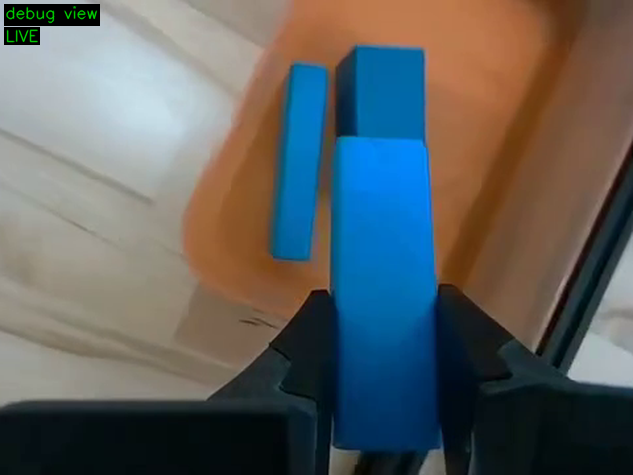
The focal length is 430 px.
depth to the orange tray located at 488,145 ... 21 cm
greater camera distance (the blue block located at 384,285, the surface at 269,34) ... the surface at 269,34
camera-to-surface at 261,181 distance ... 19 cm
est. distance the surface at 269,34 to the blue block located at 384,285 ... 13 cm
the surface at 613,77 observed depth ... 17 cm
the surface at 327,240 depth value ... 20 cm
